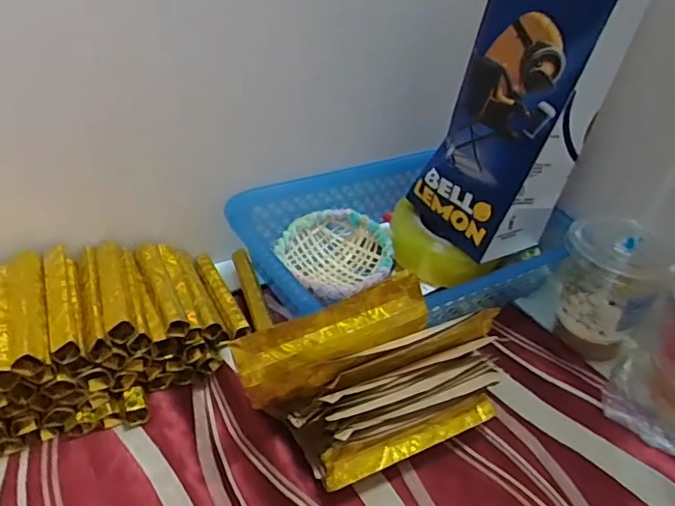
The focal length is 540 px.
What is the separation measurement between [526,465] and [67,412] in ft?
1.205

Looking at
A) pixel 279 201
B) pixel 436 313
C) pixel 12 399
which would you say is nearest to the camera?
pixel 12 399

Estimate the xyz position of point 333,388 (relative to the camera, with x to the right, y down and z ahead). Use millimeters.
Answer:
(-3, 99, 394)

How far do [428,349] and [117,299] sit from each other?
0.844 feet

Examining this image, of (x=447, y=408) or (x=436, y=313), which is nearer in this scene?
(x=447, y=408)

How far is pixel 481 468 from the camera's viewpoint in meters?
0.428

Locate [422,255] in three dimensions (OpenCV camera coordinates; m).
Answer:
(0.093, 0.003, 0.598)

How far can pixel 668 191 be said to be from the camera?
424 millimetres

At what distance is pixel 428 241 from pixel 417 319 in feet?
0.619

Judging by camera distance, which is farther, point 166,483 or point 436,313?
point 436,313

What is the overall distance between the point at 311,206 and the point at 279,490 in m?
0.313

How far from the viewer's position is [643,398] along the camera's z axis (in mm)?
458

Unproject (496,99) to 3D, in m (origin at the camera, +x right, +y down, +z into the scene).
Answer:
(0.143, -0.138, 0.487)

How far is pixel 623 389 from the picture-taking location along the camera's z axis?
1.539ft

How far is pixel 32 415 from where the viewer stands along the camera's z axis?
16.65 inches

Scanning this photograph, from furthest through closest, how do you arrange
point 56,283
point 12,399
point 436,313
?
point 436,313 > point 56,283 > point 12,399

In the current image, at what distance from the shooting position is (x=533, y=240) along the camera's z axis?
0.593m

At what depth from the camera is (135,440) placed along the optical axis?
439mm

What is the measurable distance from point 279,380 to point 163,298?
13.4 centimetres

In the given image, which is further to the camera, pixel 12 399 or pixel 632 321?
pixel 632 321

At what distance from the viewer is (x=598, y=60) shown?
1.727ft

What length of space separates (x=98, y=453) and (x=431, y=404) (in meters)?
0.267

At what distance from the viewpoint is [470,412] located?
43.2 cm
